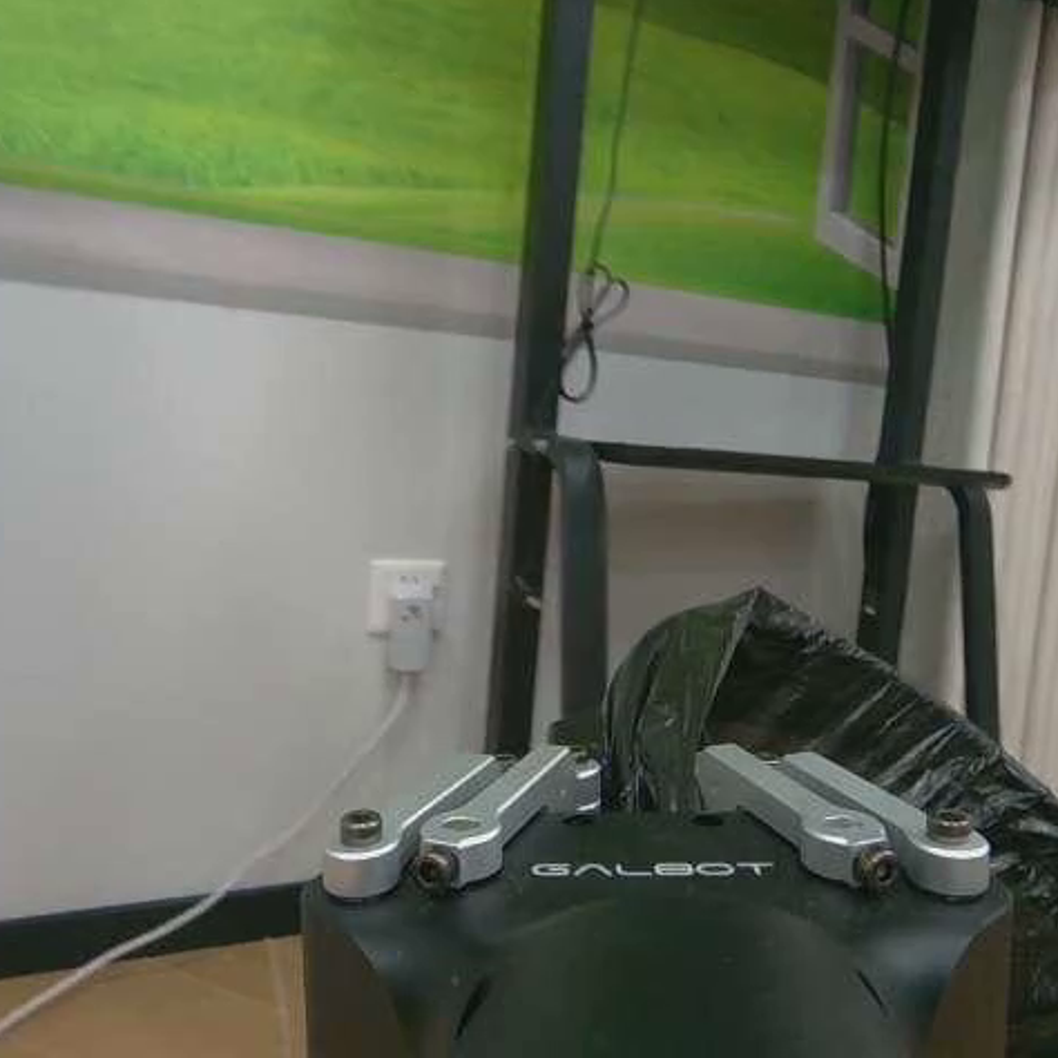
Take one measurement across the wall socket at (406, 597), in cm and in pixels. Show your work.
Actual size ≈ 8.2 cm
Edges: (369, 597), (443, 597)
Size in the image = 443 − 369 = 74 px
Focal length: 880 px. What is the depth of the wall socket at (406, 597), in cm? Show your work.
Depth = focal length × actual size / size in the image = 880 × 8.2 / 74 = 97.5 cm
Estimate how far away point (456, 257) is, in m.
0.979
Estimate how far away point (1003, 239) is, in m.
1.127
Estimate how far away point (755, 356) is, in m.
1.157
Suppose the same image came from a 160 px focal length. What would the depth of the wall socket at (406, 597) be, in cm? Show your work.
Depth = focal length × actual size / size in the image = 160 × 8.2 / 74 = 17.7 cm
